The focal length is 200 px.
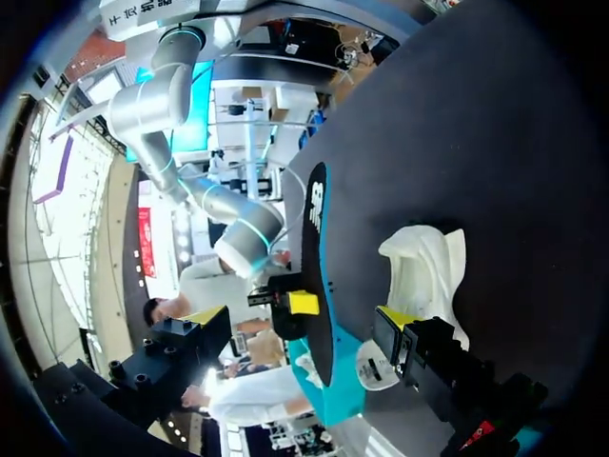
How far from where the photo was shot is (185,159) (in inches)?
172.95

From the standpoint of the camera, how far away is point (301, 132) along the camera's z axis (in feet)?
8.16

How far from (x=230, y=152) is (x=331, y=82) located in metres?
3.35

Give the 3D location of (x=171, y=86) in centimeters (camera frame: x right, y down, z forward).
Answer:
(-23.1, -26.0, 22.6)

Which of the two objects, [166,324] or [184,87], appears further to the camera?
[184,87]

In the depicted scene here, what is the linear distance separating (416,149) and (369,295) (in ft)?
1.10

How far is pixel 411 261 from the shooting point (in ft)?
0.81

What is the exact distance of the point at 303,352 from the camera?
2.487 feet

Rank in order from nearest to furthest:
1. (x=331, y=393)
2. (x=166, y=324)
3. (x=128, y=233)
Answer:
1. (x=166, y=324)
2. (x=331, y=393)
3. (x=128, y=233)

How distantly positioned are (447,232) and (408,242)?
0.10 m

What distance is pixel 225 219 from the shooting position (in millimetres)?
499

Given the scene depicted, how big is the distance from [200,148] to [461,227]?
1445mm

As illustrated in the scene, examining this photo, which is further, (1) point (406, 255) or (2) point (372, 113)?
(2) point (372, 113)

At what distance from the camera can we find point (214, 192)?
0.51 m

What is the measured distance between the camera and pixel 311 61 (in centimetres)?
130.3

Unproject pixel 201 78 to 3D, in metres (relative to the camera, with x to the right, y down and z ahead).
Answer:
(-0.725, -1.108, 0.984)

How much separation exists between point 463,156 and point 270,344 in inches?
90.65

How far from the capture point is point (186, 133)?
1091mm

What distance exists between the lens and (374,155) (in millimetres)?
377

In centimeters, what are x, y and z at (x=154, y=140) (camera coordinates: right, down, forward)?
(-35.3, -22.2, 34.6)

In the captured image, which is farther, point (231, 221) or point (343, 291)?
point (343, 291)

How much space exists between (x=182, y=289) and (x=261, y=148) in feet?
13.75

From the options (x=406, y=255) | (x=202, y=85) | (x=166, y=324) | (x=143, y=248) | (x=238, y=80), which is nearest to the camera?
(x=166, y=324)
